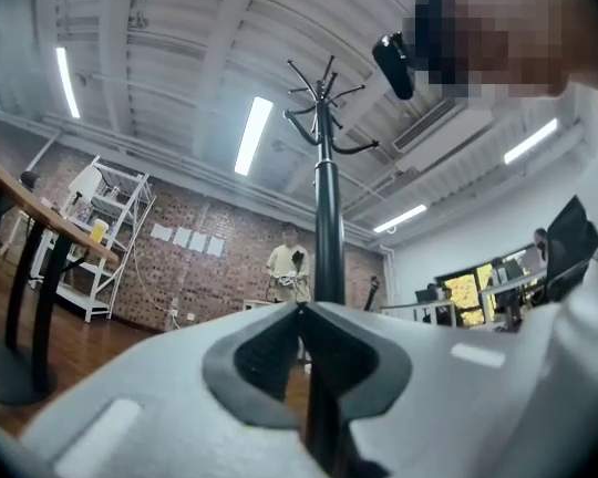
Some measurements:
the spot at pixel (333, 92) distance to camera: 58.0 inches.
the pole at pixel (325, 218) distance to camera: 11.6 inches.
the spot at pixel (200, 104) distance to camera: 54.3 inches.
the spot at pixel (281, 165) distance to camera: 102.0 inches.
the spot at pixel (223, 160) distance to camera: 97.6 inches.
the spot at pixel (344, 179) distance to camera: 108.1 inches.
